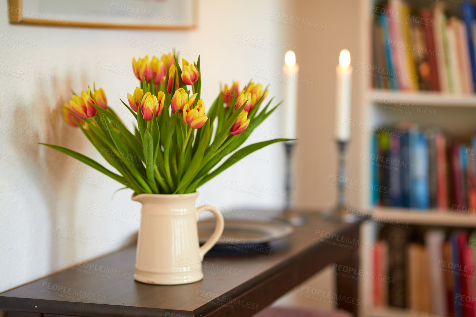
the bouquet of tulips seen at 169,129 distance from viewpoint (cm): 122.4
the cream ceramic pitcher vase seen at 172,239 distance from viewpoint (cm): 126.9
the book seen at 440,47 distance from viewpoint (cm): 212.1
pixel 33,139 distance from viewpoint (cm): 129.8
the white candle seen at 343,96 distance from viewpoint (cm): 185.9
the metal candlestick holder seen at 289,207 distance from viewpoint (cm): 184.7
